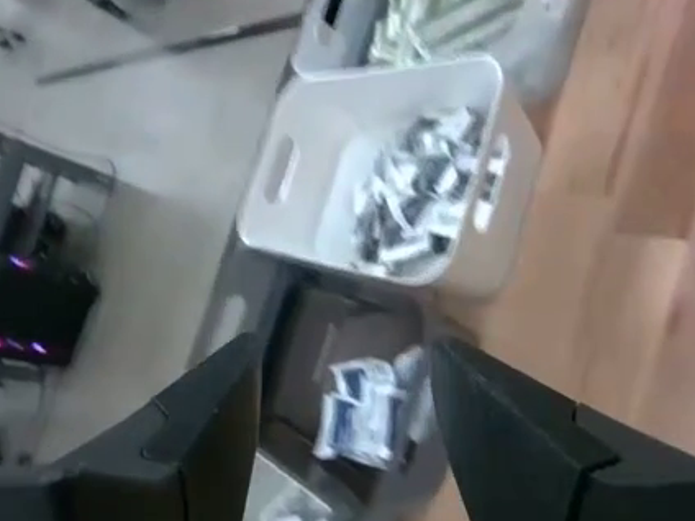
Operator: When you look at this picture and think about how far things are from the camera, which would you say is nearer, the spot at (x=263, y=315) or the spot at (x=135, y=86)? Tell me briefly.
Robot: The spot at (x=263, y=315), it seems.
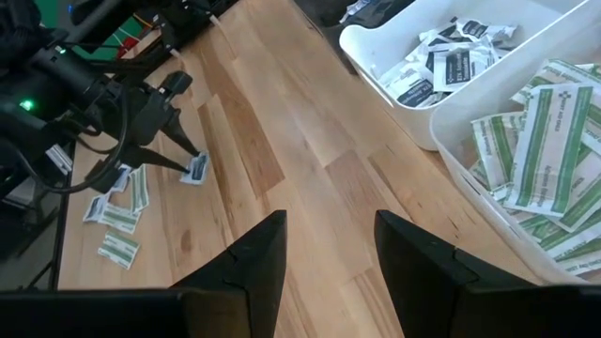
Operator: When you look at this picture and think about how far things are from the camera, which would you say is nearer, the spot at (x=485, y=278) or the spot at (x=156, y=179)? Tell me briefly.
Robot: The spot at (x=485, y=278), it seems.
